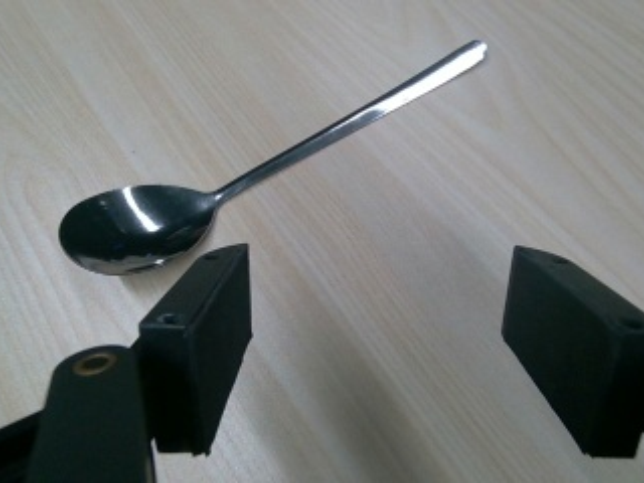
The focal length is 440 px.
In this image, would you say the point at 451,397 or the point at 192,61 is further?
the point at 192,61

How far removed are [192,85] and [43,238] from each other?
84 mm

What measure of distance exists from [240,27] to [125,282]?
0.122 metres

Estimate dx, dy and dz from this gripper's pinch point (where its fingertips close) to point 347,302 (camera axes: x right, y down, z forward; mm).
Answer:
(-3, 15, 44)

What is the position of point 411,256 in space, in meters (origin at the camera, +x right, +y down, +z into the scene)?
(0.033, 0.006, 0.161)

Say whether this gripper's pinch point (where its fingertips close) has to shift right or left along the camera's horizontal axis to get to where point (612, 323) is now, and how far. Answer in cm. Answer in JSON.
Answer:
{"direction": "right", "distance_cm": 3.4}

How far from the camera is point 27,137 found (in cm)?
18.1

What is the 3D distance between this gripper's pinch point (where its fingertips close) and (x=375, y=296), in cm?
4.7

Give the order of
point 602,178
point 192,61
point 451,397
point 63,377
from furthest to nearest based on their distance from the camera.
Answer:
point 192,61, point 602,178, point 451,397, point 63,377

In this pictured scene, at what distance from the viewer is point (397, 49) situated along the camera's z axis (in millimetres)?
192

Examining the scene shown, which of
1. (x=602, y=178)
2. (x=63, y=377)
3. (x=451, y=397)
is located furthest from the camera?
(x=602, y=178)

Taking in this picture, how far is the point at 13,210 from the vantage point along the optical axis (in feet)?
0.559

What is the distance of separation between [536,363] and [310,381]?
80 mm

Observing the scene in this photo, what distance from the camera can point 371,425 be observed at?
0.470ft

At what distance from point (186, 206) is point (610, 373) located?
0.457 ft

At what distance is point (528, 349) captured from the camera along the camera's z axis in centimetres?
9.1

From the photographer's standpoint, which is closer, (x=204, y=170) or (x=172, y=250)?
(x=172, y=250)

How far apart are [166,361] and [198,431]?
1.3 centimetres

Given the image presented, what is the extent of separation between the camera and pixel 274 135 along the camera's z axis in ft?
0.587

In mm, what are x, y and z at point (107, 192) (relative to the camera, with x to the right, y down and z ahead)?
(-83, -19, 172)

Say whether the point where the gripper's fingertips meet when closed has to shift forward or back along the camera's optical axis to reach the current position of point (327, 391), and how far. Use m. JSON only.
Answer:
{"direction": "forward", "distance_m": 0.035}

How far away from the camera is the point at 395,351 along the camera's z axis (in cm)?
15.1

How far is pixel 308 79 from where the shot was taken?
187 mm

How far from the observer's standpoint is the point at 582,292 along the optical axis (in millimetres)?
77

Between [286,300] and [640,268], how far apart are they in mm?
132

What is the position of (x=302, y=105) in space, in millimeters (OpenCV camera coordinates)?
(-8, -57, 183)

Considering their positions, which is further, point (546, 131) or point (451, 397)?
point (546, 131)
